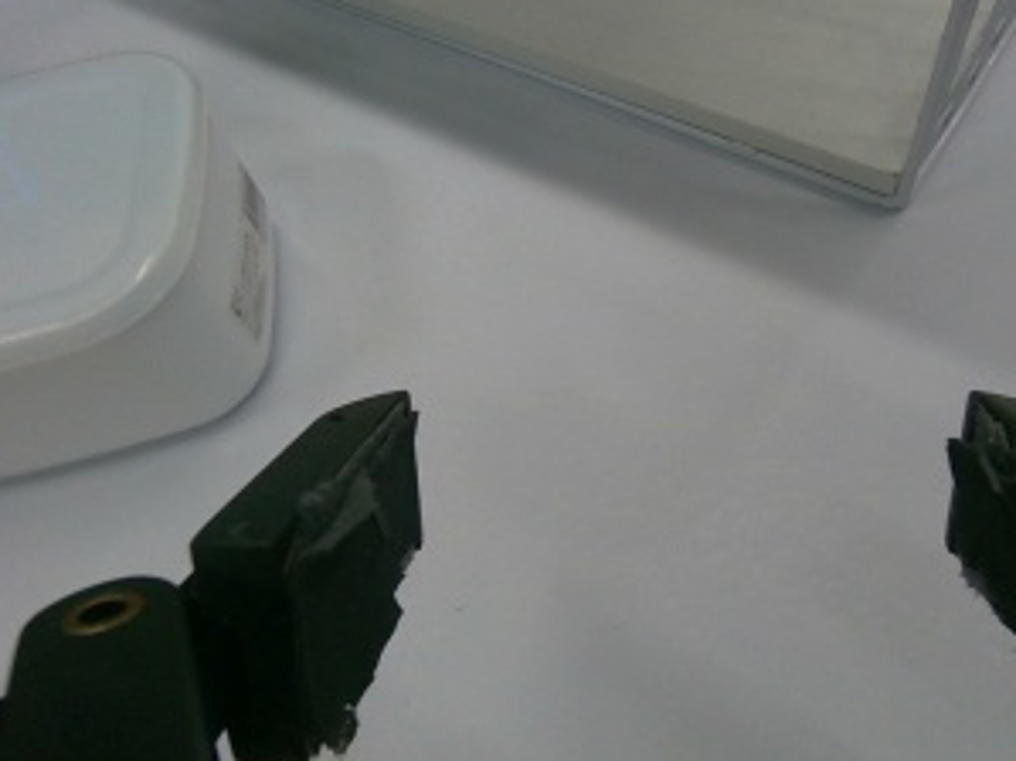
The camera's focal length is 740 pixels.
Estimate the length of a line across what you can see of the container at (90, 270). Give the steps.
Actual span ~ 12.3 cm
Opposite edges: (88, 62), (88, 456)
Apparent span = 456 - 62 = 394 px
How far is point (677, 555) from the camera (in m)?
0.198
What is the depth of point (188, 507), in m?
0.220
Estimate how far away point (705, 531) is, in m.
0.200
